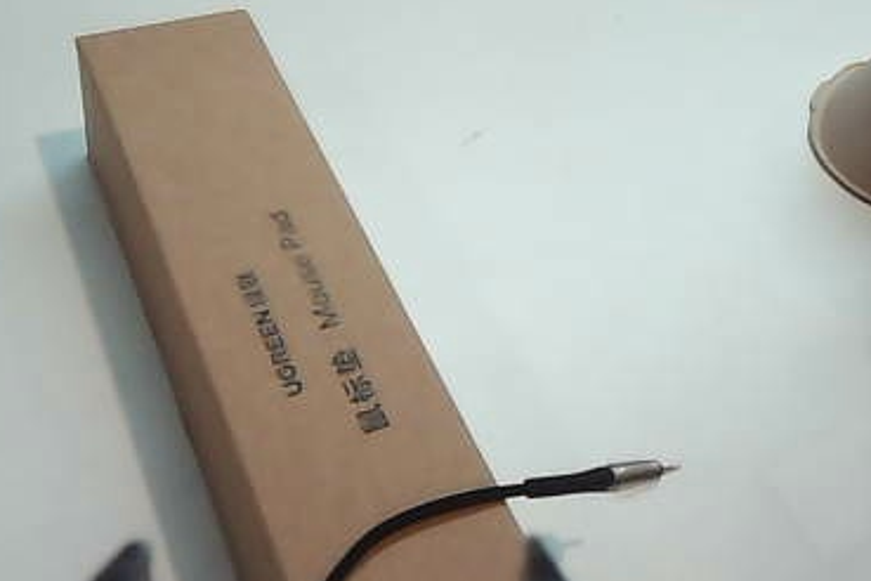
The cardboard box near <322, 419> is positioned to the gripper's left.
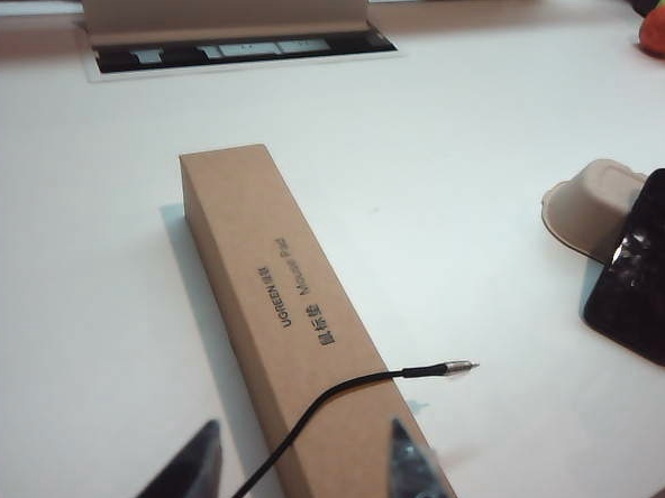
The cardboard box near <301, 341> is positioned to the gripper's left.
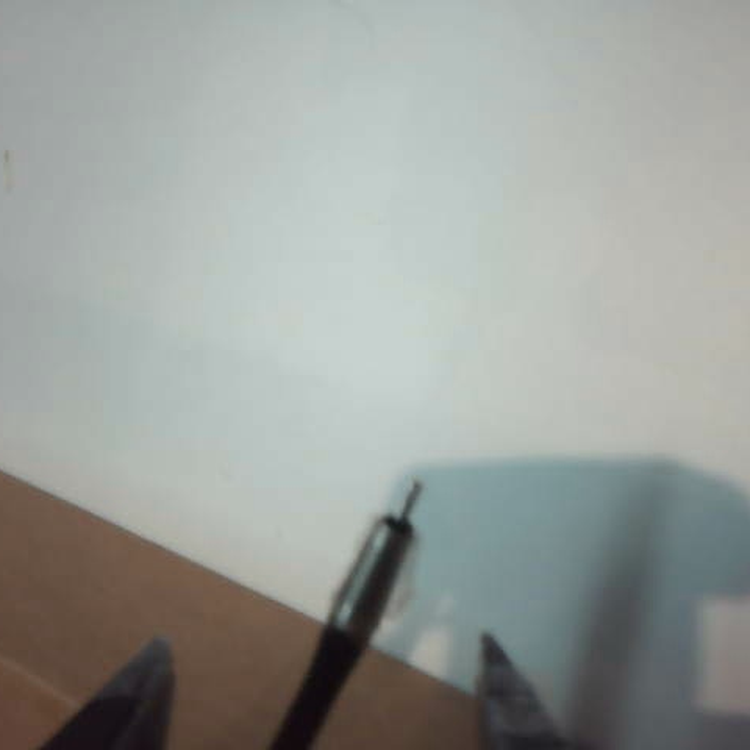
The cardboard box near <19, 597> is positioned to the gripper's left.
